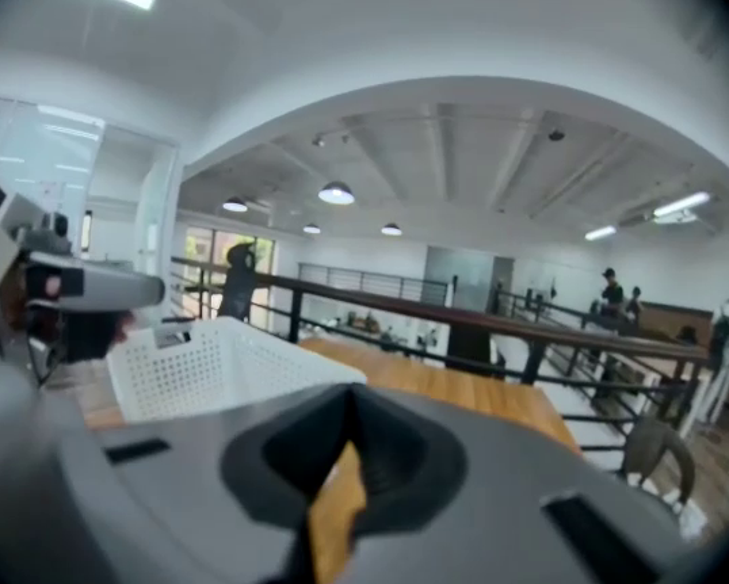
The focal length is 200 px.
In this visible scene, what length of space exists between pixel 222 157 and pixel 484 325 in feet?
8.957

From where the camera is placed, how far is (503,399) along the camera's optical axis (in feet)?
1.924

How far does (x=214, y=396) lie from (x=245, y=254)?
0.934 metres

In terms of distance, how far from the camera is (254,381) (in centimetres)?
36.6

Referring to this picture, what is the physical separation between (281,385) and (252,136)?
1991 millimetres

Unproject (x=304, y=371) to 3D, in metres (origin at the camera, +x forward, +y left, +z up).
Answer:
(0.320, 0.099, -0.135)

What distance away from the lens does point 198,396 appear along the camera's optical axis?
32.1cm

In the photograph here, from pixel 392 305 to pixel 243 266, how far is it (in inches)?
34.75

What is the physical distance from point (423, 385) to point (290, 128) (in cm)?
187.9

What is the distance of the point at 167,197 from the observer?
1636 mm

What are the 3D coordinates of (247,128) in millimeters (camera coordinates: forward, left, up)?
(1273, 981, 1402)

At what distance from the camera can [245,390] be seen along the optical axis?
0.381 metres

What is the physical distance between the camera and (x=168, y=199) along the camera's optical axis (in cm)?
165.4

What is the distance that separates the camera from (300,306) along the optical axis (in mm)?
1197

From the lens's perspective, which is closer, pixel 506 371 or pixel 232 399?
pixel 232 399

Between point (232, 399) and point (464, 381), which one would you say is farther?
point (464, 381)

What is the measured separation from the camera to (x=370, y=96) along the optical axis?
36.70 inches

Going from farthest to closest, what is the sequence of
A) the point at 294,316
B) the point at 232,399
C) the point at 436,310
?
the point at 294,316, the point at 436,310, the point at 232,399

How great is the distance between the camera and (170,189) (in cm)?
163.3

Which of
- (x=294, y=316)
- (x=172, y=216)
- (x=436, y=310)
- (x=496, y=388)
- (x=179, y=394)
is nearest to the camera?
(x=179, y=394)

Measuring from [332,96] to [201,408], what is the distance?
5.267 feet

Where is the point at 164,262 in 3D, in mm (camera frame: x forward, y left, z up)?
(1772, 2368, 336)

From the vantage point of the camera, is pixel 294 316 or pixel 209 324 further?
pixel 294 316
